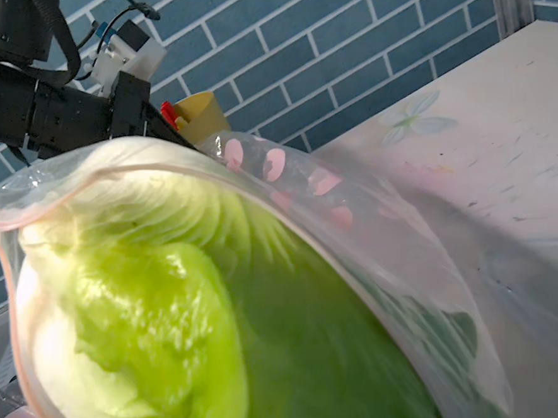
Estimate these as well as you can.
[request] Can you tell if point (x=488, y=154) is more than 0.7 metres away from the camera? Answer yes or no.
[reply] No.
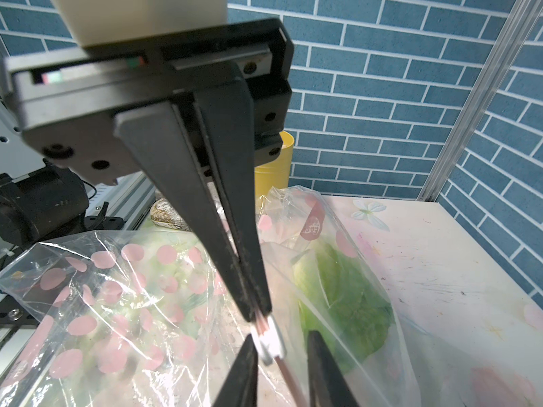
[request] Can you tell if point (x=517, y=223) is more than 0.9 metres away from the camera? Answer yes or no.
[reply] No.
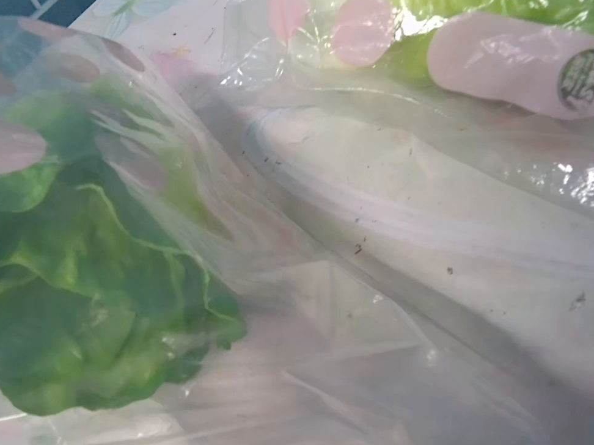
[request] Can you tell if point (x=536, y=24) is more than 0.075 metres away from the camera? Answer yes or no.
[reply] Yes.
